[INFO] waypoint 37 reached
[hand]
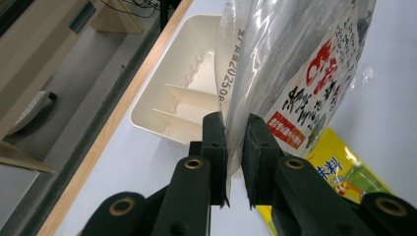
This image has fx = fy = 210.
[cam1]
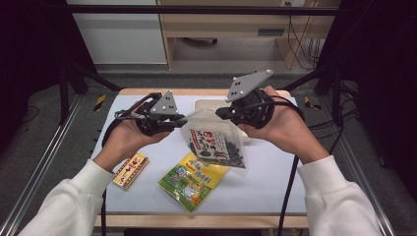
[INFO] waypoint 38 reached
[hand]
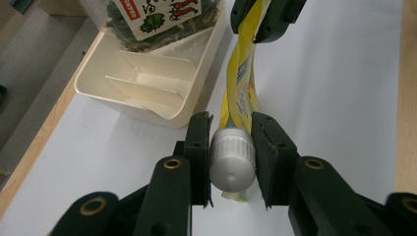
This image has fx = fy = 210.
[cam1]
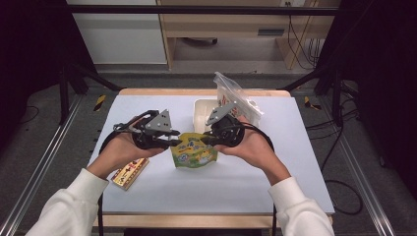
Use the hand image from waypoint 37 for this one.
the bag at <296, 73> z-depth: 11.5 cm
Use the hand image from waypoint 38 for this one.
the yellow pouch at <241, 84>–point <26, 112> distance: 162.8 cm
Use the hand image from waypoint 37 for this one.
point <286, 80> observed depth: 11.1 cm
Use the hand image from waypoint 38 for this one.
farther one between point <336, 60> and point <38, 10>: point <38, 10>
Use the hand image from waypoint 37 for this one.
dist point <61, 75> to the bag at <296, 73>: 206.3 cm
